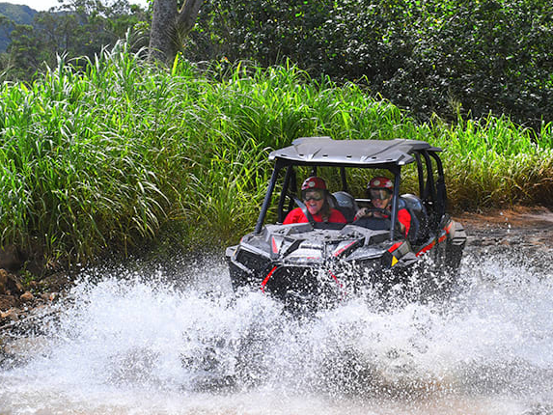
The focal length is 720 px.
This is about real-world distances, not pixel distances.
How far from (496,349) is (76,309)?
3298 millimetres

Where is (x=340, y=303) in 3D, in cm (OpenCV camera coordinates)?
(43, 65, 486)

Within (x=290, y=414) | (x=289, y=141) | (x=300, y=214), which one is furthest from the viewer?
(x=289, y=141)

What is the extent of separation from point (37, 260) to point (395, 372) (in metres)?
3.47

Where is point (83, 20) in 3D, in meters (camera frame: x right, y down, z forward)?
(-15.01, -14.54, 57.29)

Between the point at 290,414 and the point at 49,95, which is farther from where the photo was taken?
the point at 49,95

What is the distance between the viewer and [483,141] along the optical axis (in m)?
11.7

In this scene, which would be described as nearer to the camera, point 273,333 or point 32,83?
point 273,333

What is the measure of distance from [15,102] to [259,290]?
12.4 ft

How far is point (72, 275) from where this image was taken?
21.1 feet

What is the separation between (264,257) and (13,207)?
249cm

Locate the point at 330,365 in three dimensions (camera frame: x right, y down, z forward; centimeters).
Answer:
(36, 104, 476)

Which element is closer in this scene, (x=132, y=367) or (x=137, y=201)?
(x=132, y=367)

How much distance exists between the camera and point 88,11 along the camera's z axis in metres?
55.9

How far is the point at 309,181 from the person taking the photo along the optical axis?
583cm

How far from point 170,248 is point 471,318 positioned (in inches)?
114

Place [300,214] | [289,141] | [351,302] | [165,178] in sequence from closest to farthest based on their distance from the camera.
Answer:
[351,302], [300,214], [165,178], [289,141]

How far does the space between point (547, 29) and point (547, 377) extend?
12109mm

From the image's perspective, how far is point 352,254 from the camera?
498 cm

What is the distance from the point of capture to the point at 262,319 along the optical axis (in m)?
4.98

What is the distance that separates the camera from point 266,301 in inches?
196

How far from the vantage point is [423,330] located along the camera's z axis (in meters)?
5.17

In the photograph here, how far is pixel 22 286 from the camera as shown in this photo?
248 inches
